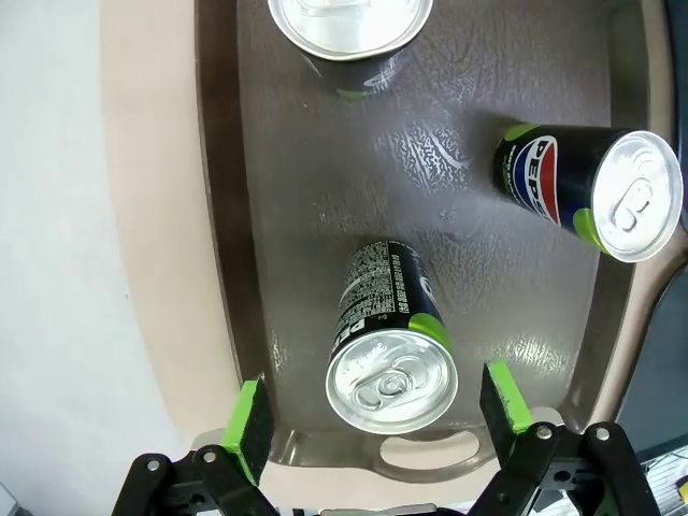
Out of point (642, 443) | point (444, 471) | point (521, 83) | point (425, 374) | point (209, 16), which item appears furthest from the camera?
point (642, 443)

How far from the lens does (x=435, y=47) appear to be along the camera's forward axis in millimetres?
204

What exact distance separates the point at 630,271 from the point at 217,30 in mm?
315

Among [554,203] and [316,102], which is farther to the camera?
[316,102]

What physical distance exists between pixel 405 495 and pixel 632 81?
41.3cm

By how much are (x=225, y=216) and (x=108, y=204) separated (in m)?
0.108

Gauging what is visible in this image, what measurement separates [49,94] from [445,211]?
0.311 meters

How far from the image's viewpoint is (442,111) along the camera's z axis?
218 millimetres

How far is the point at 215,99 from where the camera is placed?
206mm

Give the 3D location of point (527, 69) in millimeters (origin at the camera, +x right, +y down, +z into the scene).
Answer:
(115, -121, 205)

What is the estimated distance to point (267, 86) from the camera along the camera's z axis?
21.7 cm

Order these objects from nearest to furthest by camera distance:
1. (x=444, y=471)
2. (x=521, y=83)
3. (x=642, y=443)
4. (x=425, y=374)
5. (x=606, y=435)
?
(x=606, y=435) → (x=425, y=374) → (x=521, y=83) → (x=444, y=471) → (x=642, y=443)

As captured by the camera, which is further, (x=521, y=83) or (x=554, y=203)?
(x=521, y=83)

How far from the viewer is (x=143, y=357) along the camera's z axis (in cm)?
30.0

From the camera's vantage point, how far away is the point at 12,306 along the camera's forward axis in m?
0.296

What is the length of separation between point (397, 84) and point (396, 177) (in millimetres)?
57

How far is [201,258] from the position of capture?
263 millimetres

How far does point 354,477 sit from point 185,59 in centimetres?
37.7

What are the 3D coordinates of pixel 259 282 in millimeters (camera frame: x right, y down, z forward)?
(-57, 13, 261)

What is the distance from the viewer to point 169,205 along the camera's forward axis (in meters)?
0.250

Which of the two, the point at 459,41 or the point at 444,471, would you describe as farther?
the point at 444,471

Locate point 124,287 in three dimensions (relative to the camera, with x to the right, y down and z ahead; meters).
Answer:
(-0.175, 0.019, 0.276)

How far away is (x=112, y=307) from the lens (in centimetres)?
28.4
